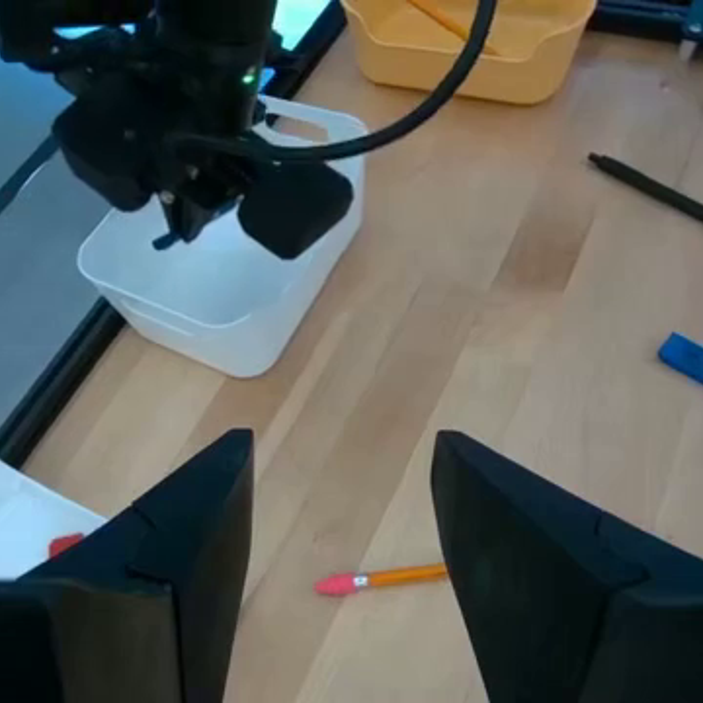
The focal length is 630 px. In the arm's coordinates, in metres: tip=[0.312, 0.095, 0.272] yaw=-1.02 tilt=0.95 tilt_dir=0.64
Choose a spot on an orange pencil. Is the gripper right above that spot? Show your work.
Orange pencil: pixel (344, 584)
Where the gripper would land: (374, 683)
Gap right in the image ~ -0.013 m
Gap up in the image ~ 0.051 m
Image right, in the arm's axes = (cos(yaw), sin(yaw)) = (cos(-1.02), sin(-1.02)) = (0.523, -0.852)
Image up, in the arm's axes = (-sin(yaw), cos(yaw)) = (0.852, 0.523)
Move = gap right * image right + gap up * image up = -0.013 * (0.523, -0.852) + 0.051 * (0.852, 0.523) = (0.037, 0.038) m
New position = tip + move = (0.312, 0.095) + (0.037, 0.038) = (0.349, 0.133) m
Distance to move = sqrt(0.037**2 + 0.038**2) = 0.053 m
Lined up (within 0.02 m)? 0.053 >= 0.02, so no
